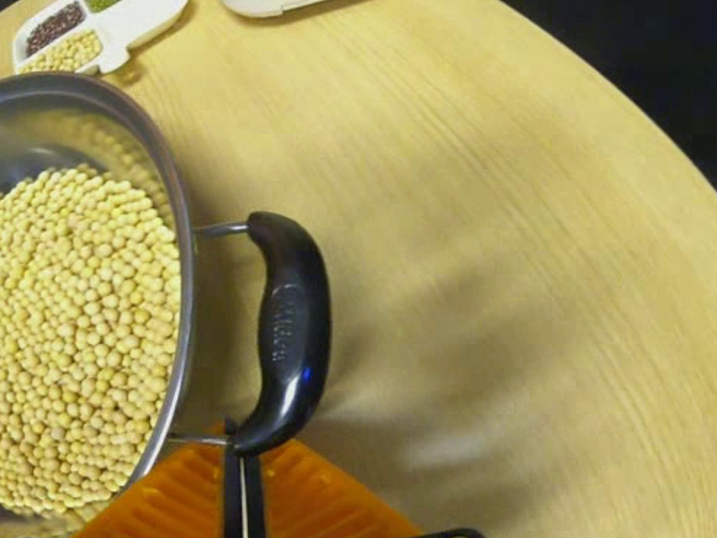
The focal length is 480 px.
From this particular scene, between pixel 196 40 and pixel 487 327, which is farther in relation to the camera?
pixel 196 40

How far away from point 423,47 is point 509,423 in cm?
20.0

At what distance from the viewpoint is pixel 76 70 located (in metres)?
0.223

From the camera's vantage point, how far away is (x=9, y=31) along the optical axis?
29.5cm

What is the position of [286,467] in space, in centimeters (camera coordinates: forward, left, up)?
(11.5, 1.6, -5.9)

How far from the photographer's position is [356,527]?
0.297 feet

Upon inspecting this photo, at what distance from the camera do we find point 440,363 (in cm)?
17.1

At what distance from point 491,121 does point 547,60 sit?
62 millimetres

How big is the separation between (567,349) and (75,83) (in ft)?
0.771

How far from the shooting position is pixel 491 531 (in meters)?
0.147

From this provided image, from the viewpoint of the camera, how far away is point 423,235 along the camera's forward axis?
0.189 meters

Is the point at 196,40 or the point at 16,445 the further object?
the point at 196,40

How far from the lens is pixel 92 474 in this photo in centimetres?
14.9

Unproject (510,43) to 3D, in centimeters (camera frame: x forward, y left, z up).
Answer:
(22.3, -9.0, 13.1)

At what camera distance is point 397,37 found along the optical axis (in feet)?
0.752

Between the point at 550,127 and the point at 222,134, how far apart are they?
0.154 m

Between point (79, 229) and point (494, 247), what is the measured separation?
180 millimetres

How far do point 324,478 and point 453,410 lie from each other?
0.227 ft

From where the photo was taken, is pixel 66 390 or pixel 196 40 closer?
pixel 66 390

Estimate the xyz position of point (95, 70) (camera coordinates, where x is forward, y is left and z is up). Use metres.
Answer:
(0.229, 0.146, 0.136)

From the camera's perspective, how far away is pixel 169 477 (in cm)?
10.3
